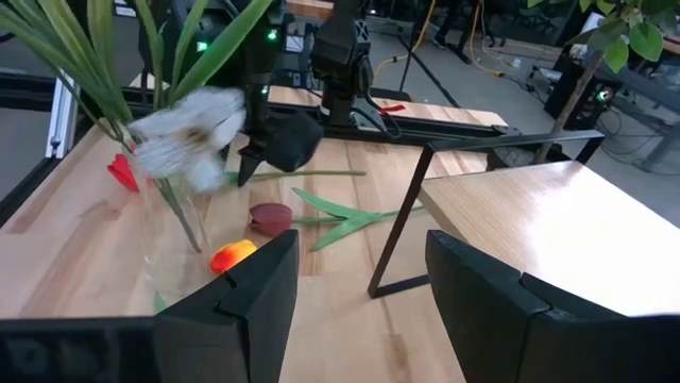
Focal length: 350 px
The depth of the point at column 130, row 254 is 0.335m.
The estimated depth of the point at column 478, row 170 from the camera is 0.580m.
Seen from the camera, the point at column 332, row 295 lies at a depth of 0.342m.
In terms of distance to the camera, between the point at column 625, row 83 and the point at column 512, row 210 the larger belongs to the point at column 625, row 83.
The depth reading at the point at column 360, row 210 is 0.449m.
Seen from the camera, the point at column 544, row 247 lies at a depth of 0.231m.
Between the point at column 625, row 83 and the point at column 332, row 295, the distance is 3.457m.
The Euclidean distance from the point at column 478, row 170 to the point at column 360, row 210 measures 0.252m.
